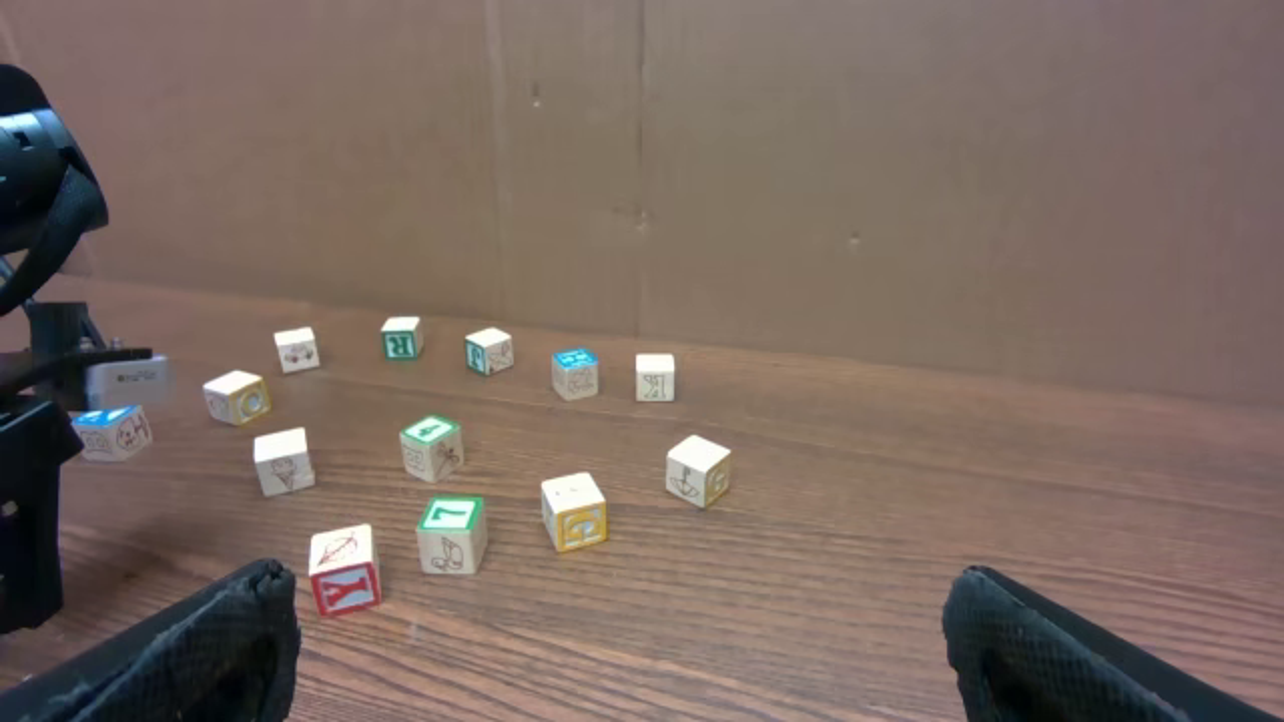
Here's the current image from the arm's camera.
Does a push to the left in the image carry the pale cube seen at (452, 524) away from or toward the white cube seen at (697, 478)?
away from

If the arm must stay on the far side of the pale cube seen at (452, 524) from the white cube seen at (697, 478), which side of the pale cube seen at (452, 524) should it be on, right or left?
left

